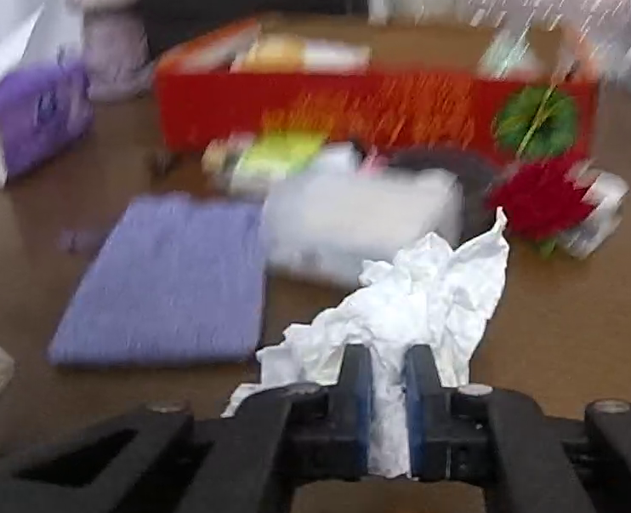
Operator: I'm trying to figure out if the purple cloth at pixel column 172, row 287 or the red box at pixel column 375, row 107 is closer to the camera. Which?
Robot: purple cloth
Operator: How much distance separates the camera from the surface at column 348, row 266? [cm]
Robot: 29.5
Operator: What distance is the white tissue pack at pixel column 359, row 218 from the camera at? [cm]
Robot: 29.6
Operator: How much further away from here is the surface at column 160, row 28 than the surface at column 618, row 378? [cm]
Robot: 46.6
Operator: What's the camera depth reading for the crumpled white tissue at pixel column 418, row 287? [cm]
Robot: 14.2
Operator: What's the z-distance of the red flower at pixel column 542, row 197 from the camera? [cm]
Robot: 32.7
